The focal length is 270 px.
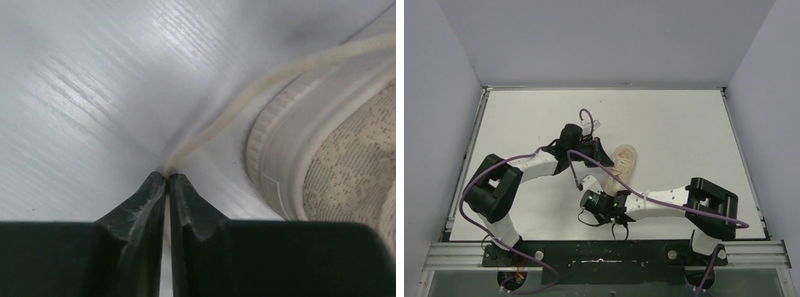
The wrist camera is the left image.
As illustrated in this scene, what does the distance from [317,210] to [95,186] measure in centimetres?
12.1

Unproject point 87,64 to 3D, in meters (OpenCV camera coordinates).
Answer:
(-0.055, -0.041, 0.126)

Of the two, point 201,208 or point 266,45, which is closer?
point 201,208

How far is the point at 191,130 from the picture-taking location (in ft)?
0.47

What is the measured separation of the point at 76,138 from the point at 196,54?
0.08 metres

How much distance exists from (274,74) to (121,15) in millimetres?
81

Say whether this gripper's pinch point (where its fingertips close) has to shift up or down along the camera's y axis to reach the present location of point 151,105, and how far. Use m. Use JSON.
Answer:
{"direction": "up", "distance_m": 0.040}

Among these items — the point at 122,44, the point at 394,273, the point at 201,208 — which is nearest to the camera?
the point at 394,273

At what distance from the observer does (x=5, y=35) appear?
0.383ft

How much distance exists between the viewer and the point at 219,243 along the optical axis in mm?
37

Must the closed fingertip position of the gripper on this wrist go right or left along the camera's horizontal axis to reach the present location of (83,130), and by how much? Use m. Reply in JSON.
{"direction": "left", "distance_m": 0.042}

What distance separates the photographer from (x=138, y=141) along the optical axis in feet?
0.46

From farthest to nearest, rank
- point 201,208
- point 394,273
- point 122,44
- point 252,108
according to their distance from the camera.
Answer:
point 252,108, point 122,44, point 201,208, point 394,273

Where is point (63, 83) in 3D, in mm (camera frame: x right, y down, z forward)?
(-67, -33, 127)

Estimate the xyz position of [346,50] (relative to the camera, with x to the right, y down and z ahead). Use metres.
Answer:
(0.074, -0.049, 0.140)

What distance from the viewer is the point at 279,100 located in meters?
0.14

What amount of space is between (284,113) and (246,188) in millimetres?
48

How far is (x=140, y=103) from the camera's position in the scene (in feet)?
0.44

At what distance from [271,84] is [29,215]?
0.498ft

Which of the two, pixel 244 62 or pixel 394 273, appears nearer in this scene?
pixel 394 273

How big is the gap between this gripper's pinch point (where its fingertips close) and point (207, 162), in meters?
0.02

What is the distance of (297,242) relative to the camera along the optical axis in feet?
0.11

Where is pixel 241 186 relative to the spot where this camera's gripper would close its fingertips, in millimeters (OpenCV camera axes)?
(42, 4, 10)

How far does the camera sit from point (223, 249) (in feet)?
0.12

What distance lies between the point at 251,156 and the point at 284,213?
0.116 ft

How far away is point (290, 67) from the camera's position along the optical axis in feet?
0.46
